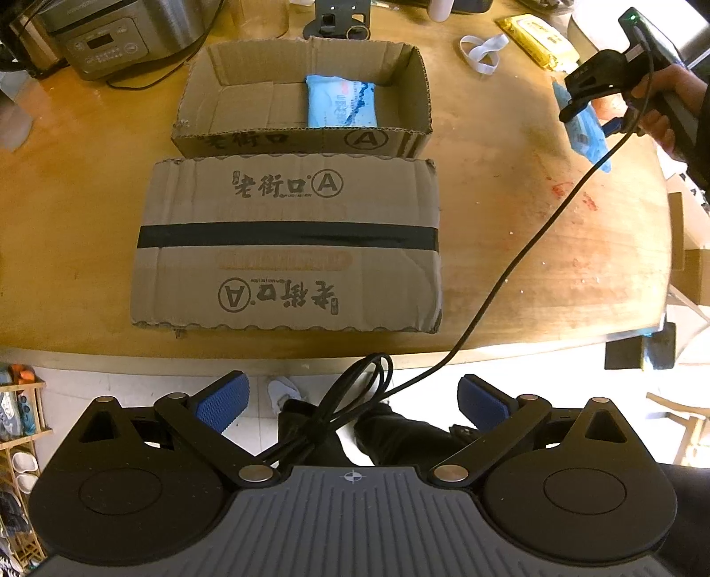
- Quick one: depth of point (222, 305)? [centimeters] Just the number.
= 21
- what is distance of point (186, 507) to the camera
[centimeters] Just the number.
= 5
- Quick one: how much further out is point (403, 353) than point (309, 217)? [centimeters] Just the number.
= 8
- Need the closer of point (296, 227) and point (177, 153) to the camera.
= point (296, 227)
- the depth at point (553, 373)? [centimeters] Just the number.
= 110
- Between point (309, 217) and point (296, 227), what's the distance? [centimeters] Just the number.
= 1
